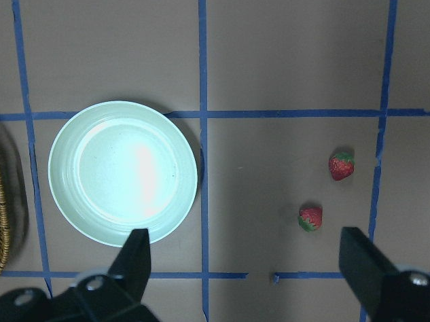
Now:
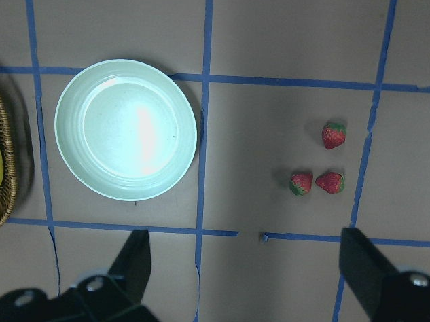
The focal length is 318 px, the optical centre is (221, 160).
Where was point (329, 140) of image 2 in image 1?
[337, 172]
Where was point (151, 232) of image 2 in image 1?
[154, 278]
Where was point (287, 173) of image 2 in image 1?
[294, 208]
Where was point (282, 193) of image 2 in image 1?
[291, 229]
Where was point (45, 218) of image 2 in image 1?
[41, 269]
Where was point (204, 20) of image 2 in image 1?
[199, 57]
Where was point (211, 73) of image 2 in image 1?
[209, 108]
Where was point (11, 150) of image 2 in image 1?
[4, 201]
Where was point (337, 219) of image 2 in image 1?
hidden
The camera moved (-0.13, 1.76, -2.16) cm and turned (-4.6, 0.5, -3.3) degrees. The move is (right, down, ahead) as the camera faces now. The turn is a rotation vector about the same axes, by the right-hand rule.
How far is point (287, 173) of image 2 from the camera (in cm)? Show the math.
Same point in image 1: (294, 208)
Lens distortion: small
Without the rotation = (294, 208) rotated by (4.6, -0.5, 3.3) degrees = (288, 186)
Disparity in y = 186 - 173 = 13 px
Pixels from centre = 186 - 160 = 26 px
Depth = (focal length * move down - pixels from centre * move ahead) / disparity = (318 * 1.76 - 26 * (-2.16)) / 13 = (559.68 - (-56.16)) / 13 = 615.84 / 13 = 47.4 cm
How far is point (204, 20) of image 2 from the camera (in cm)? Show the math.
Same point in image 1: (199, 57)
Lens distortion: small
Without the rotation = (199, 57) rotated by (4.6, -0.5, 3.3) degrees = (202, 27)
Disparity in y = 27 - 20 = 7 px, too small to triangulate
Depth ≈ 41.7 cm
